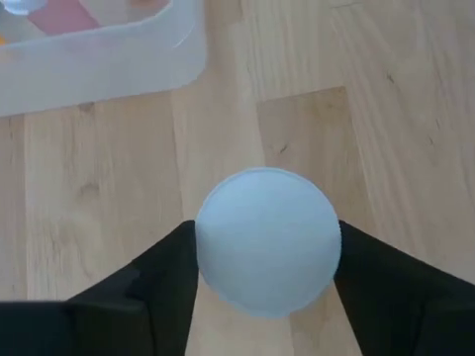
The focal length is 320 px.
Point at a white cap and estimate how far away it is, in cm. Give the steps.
Position in the image: (266, 222)
Opposite edges: (268, 168), (268, 316)
Size in pixels = 316 - 168 = 148 px
True size: about 4.4 cm
Distance from the camera = focal length * true size / size in pixels = 320 * 4.4 / 148 = 9.5 cm
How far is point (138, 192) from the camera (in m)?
0.174
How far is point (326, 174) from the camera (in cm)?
16.0
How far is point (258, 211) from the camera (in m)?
0.097
